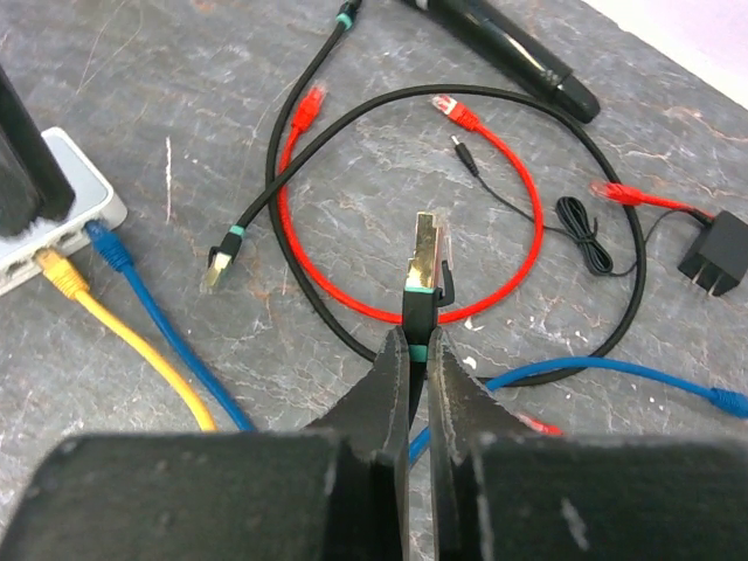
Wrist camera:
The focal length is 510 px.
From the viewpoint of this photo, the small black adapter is 34 centimeters away.
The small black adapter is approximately 4 centimeters in width.
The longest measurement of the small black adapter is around 6 centimeters.
